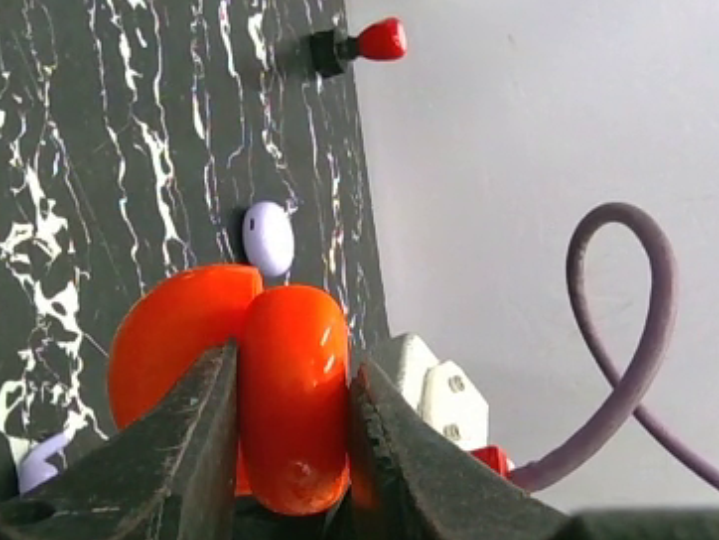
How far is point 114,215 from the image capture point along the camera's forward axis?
368 millimetres

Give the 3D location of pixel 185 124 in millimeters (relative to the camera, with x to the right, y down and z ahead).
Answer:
(-101, -84, 445)

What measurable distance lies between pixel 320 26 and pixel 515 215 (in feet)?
0.872

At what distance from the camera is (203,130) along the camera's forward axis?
46.6cm

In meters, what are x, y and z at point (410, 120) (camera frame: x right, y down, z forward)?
(0.052, -0.156, 0.814)

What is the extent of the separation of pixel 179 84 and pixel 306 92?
0.715ft

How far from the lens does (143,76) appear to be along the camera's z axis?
40.7cm

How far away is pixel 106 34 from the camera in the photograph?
37.8cm

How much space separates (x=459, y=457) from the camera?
0.304 ft

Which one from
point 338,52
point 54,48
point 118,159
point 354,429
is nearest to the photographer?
point 354,429

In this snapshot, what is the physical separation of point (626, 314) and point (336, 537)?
1.864ft

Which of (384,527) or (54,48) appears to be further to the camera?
(54,48)

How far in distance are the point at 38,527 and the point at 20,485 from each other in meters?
0.247

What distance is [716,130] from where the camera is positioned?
2.394 feet

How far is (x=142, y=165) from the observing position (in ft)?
1.301

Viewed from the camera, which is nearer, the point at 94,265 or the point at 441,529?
the point at 441,529

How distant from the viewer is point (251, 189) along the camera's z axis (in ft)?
1.708

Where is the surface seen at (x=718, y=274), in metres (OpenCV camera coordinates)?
(0.328, 0.004, 0.736)

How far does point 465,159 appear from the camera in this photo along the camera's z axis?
80.1 cm

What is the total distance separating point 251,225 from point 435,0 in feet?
1.389

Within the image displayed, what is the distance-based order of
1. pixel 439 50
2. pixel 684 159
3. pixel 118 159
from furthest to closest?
pixel 439 50, pixel 684 159, pixel 118 159

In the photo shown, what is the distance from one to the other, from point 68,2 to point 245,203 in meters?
0.188

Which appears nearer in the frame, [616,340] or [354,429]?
[354,429]
